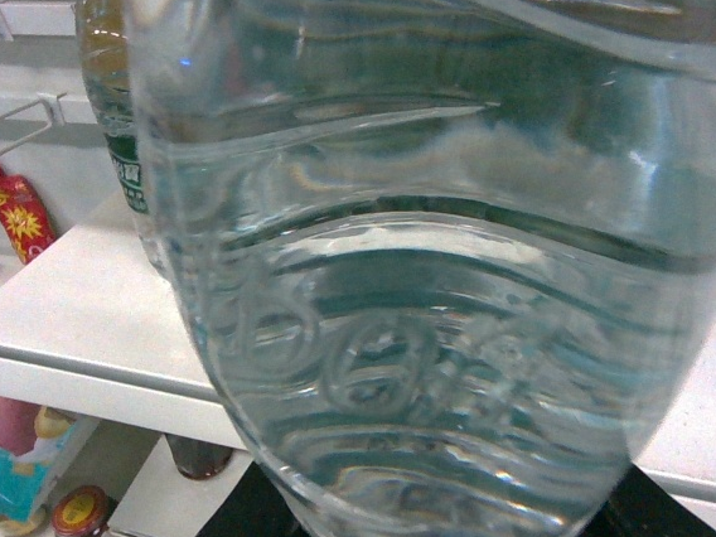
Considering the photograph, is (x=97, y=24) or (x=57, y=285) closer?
(x=97, y=24)

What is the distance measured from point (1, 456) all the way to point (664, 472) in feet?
1.863

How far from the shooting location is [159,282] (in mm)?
371

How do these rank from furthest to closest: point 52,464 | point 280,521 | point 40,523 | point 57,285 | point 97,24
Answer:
point 40,523, point 52,464, point 57,285, point 97,24, point 280,521

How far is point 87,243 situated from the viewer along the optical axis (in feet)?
1.364

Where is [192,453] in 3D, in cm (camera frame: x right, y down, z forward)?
(-17.2, 19.3, 52.7)

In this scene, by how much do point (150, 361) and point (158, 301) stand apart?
0.185 ft

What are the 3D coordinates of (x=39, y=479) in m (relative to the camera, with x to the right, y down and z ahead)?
(-0.307, 0.204, 0.490)

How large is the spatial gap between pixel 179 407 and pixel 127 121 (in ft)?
0.546

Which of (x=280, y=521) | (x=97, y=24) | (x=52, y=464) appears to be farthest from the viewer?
(x=52, y=464)

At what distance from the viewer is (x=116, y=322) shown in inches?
13.41

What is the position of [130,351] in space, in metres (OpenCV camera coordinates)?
(-0.143, 0.052, 0.319)

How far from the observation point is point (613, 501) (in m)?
0.067

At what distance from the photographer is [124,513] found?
1.774 ft

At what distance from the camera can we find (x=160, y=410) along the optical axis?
301 mm

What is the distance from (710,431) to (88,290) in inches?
15.72

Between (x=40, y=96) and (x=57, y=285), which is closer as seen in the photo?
(x=57, y=285)

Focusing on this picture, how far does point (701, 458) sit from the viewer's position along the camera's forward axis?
0.798 feet

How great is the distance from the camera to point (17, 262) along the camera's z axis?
792mm

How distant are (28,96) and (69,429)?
1.243ft

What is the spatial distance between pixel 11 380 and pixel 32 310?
50mm

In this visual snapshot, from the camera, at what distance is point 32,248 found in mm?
745

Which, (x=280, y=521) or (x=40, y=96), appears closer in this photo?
(x=280, y=521)
